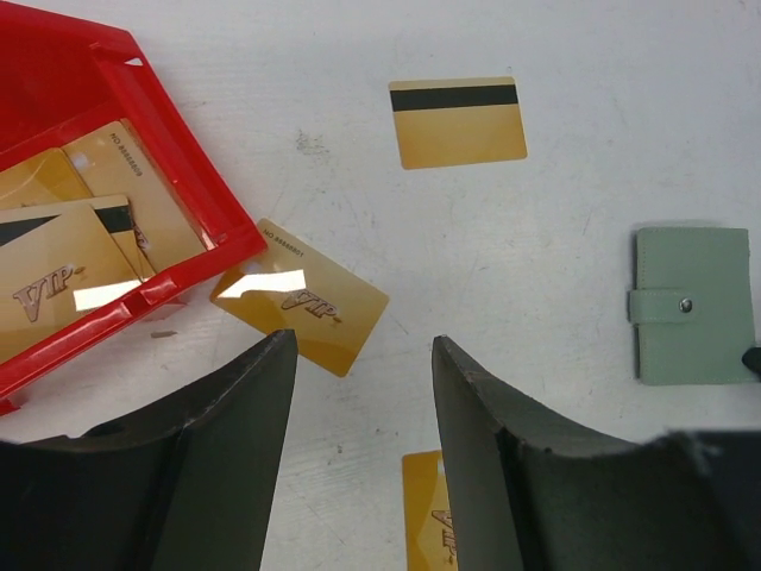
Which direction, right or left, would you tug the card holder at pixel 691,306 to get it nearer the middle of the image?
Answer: left
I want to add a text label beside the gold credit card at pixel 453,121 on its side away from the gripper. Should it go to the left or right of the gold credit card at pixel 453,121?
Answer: right
